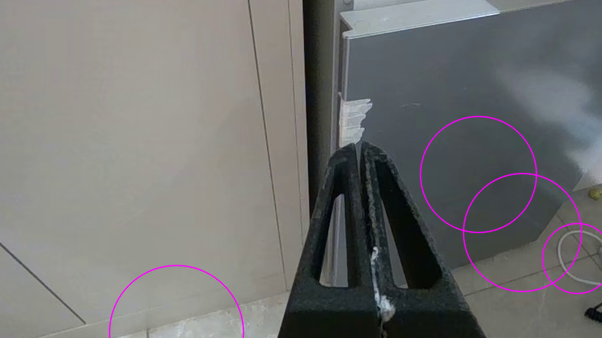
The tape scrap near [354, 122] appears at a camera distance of 602 millimeters.
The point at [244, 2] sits 517 millimeters from the camera.
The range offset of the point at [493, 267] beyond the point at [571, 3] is 589 millimeters.
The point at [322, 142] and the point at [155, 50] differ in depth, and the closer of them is the point at [155, 50].
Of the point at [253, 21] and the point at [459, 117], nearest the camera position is the point at [253, 21].
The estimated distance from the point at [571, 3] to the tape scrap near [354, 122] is 331 millimeters.
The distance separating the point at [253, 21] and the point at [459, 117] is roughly 348 millimeters.
